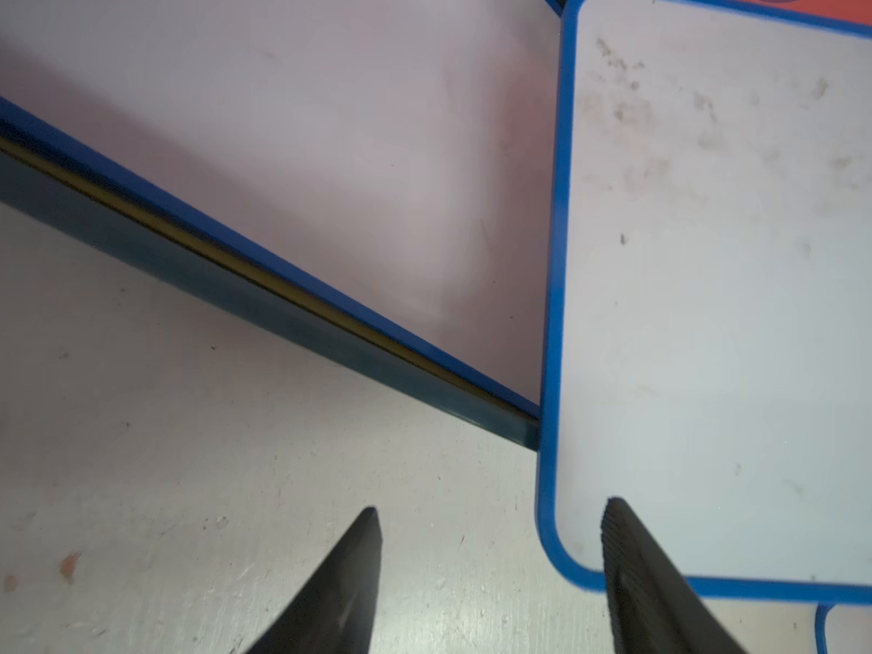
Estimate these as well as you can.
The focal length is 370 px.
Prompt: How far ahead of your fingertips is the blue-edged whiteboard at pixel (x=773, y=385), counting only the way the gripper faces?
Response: 4.1 centimetres

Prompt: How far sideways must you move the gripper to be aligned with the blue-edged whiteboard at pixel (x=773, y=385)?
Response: Right by 10.2 centimetres

